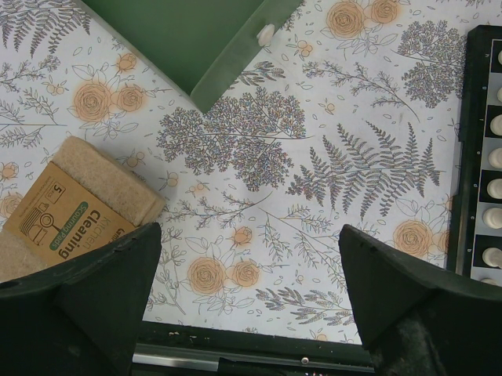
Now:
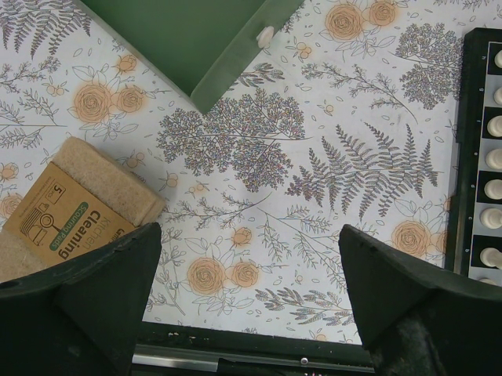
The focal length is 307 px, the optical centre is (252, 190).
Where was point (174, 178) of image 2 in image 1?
[174, 178]
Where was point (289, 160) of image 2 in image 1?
[289, 160]
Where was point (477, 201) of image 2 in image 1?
[479, 201]
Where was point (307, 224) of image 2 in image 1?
[308, 223]
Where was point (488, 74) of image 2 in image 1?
[491, 71]
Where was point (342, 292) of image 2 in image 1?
[343, 292]
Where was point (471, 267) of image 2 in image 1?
[473, 267]
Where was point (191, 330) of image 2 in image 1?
[192, 329]
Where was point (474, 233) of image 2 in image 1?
[476, 233]
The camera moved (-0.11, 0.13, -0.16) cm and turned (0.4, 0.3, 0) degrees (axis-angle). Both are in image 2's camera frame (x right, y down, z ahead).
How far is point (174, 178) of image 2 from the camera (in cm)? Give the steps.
Match in image 1: (174, 178)
Lens distortion: small
With the camera's turn undone = (174, 178) rotated by (-0.4, -0.3, 0) degrees = (172, 180)
Shift in x = 172 - 174 = -2 px, too small to triangulate
Depth by eye ≈ 32.0 cm
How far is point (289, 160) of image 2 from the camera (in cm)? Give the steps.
Match in image 1: (289, 160)
Lens distortion: small
With the camera's turn undone = (289, 160) rotated by (-0.4, -0.3, 0) degrees = (287, 162)
Shift in x = 287 - 289 = -2 px, too small to triangulate
Depth by eye ≈ 31.8 cm
